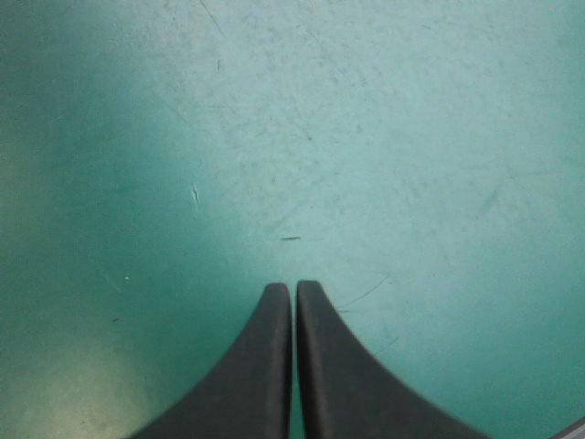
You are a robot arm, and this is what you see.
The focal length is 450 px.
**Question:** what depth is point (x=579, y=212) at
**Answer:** 21.7 cm, roughly.

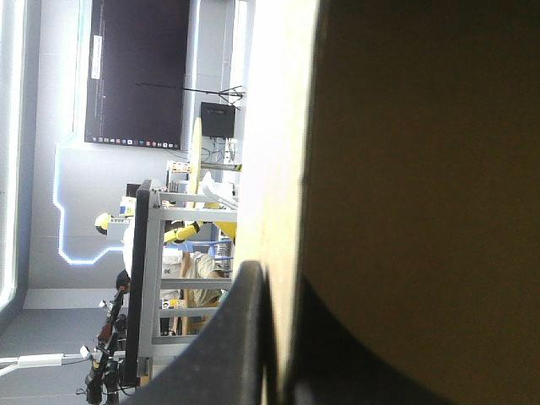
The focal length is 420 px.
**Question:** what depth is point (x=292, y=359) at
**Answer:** 7.1 cm, roughly.

